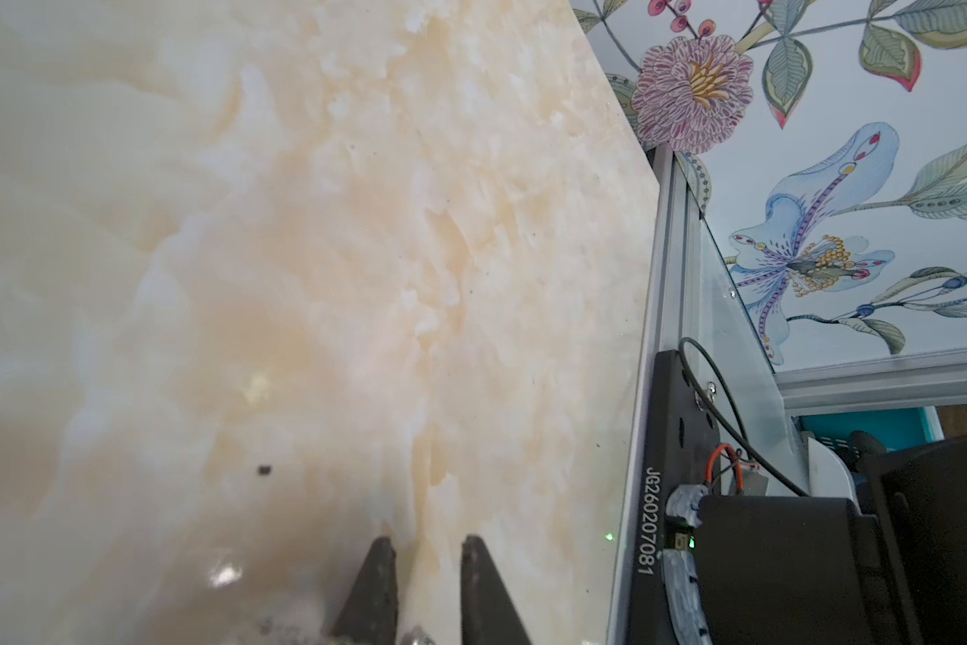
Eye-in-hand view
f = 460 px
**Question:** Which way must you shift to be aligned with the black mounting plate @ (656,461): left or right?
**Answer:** right

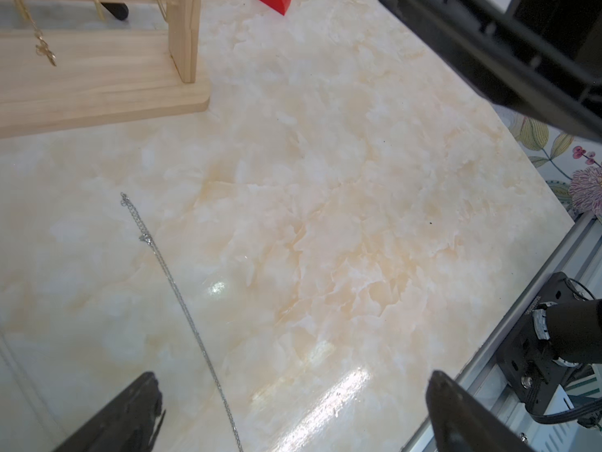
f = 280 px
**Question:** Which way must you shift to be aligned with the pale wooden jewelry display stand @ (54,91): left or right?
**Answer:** left

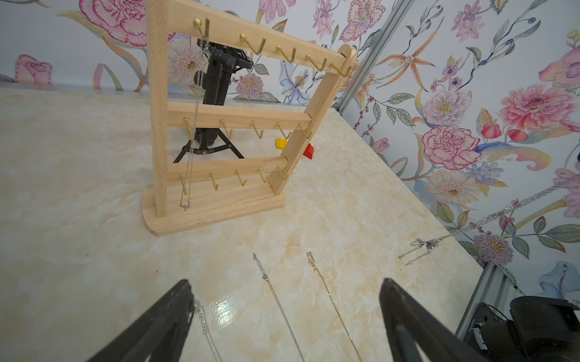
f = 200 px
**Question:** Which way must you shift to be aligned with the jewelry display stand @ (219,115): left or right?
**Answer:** left

